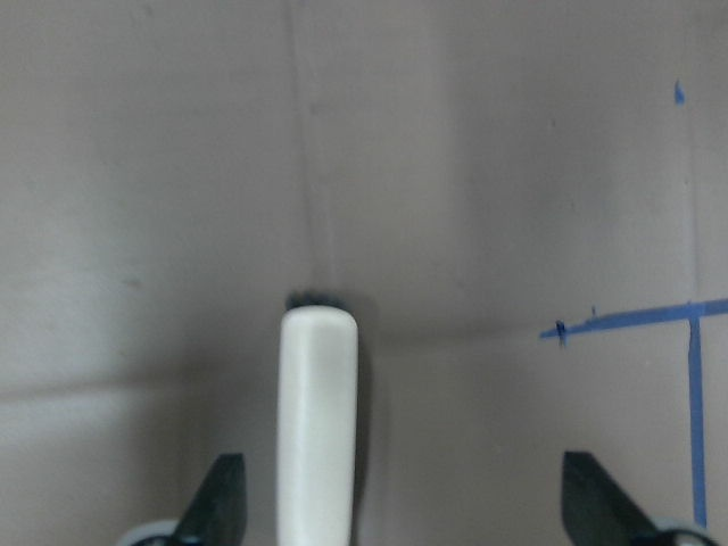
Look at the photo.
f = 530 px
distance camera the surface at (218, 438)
approx. 12.3 in
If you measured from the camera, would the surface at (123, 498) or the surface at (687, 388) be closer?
the surface at (123, 498)
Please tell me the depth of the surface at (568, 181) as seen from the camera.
approx. 13.4 in
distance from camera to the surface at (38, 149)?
approx. 11.3 in
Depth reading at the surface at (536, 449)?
approx. 13.7 in
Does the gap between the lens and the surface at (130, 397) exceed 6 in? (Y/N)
Y
